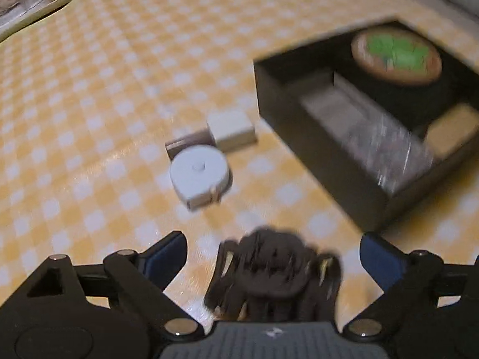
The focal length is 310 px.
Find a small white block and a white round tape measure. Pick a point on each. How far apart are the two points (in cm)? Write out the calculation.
Small white block: pixel (231, 129), depth ≈ 29.2 cm
White round tape measure: pixel (201, 170), depth ≈ 26.7 cm
Difference in the image plane ≈ 4.5 cm
Depth difference = 29.2 - 26.7 = 2.5 cm
Total distance = sqrt(difference in the image plane^2 + depth difference^2) = sqrt(4.5^2 + 2.5^2) = 5.1 cm
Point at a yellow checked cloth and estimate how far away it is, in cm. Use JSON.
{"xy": [57, 125], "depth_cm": 30.5}
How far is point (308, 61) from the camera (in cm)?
31.4
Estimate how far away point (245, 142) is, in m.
0.302
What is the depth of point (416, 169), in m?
0.243
